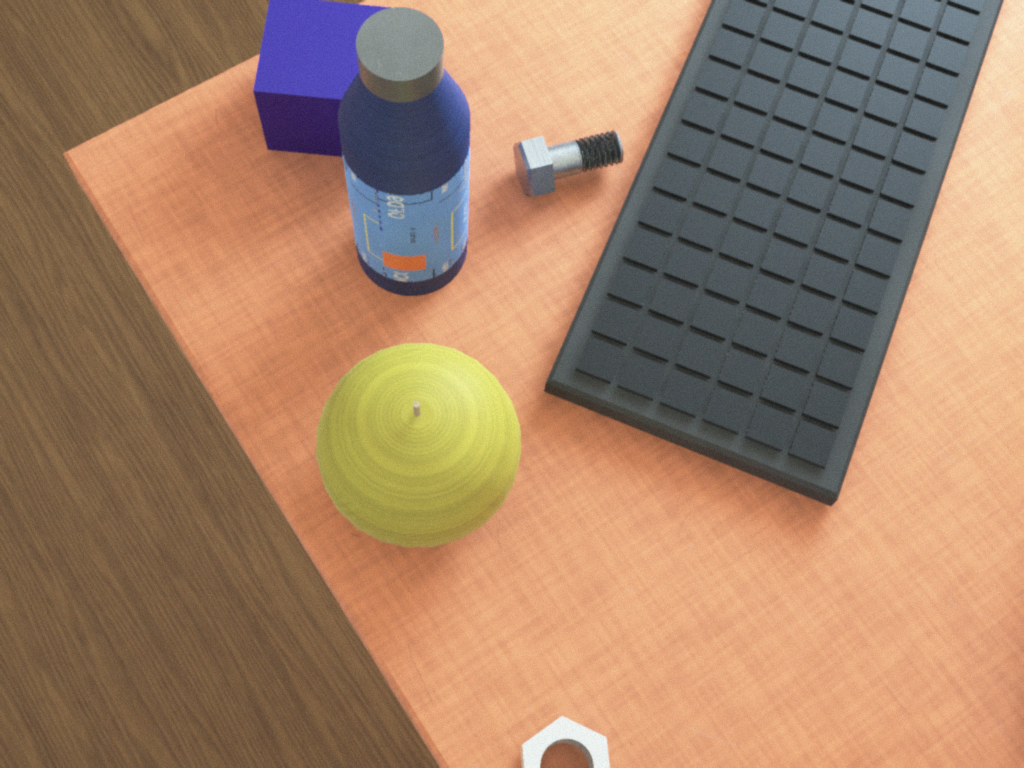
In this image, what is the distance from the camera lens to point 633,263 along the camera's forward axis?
57.9 cm

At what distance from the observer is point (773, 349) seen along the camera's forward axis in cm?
56.7

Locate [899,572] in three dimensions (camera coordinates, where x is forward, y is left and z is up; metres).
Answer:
(0.549, -0.160, -0.078)

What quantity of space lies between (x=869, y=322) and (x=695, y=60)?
0.150m

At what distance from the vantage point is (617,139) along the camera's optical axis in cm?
59.5

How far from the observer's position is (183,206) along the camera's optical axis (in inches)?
23.42

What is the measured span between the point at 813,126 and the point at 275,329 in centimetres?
26.1

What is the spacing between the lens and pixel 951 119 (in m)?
0.613

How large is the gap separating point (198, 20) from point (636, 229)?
3.266 ft

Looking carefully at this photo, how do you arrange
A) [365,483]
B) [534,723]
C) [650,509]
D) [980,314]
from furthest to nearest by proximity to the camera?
[980,314]
[650,509]
[534,723]
[365,483]

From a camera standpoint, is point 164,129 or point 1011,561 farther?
point 164,129

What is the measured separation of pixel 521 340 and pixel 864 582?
17.6cm

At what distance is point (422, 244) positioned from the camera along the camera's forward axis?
0.539 meters

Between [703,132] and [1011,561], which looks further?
[703,132]

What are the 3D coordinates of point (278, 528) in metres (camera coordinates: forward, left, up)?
(1.239, 0.218, -0.135)

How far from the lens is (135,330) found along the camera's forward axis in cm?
130.3

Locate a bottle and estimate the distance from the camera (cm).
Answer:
[406, 155], 47.9 cm

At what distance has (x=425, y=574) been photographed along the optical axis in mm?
540
